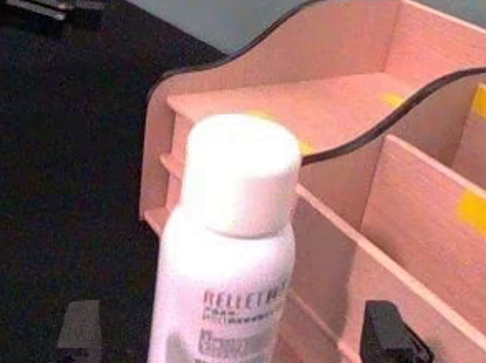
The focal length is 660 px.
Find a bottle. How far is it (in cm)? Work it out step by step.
Position in the image: (214, 315)
Edges: (156, 286), (283, 300)
Size in pixels = sqrt((283 - 156)^2 + (300 - 286)^2) = 128 px
Physical size: about 4.2 cm
Distance from the camera = focal length * physical size / size in pixels = 660 * 4.2 / 128 = 21.7 cm
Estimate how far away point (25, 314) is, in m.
0.323
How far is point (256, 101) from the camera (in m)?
0.381
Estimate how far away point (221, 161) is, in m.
0.187
